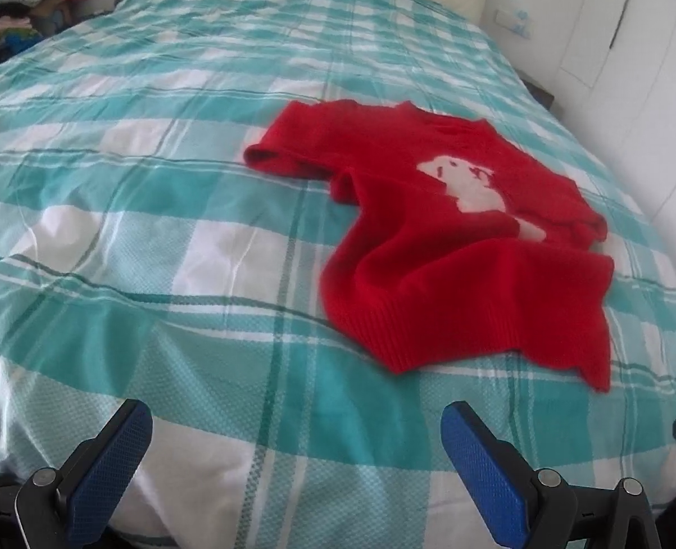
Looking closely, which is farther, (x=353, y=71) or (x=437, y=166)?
(x=353, y=71)

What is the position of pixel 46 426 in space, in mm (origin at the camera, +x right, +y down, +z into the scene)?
(-143, 73, 114)

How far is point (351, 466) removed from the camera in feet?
0.519

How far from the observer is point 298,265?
252 mm

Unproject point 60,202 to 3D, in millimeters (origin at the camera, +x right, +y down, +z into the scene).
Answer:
(-258, -76, 246)

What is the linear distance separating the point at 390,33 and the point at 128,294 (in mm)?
1206

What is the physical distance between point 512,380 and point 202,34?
0.920 m

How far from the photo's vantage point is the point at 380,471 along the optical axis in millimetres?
158

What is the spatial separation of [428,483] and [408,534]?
0.100 feet

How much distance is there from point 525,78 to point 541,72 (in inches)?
15.36

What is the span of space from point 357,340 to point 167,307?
0.126 meters

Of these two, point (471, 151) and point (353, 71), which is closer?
point (471, 151)

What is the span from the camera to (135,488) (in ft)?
0.401

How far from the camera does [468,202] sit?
1.173 feet

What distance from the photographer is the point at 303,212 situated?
0.296 m

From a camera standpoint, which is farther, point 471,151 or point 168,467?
point 471,151

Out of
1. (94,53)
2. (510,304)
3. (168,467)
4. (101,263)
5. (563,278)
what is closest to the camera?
(168,467)

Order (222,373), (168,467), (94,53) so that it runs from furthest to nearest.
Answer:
(94,53), (222,373), (168,467)

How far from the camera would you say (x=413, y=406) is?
0.192 m

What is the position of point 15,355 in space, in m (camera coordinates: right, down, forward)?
(-0.181, 0.042, 0.128)

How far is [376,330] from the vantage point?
0.696 ft

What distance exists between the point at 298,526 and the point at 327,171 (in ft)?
0.959

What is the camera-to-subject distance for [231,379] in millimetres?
176
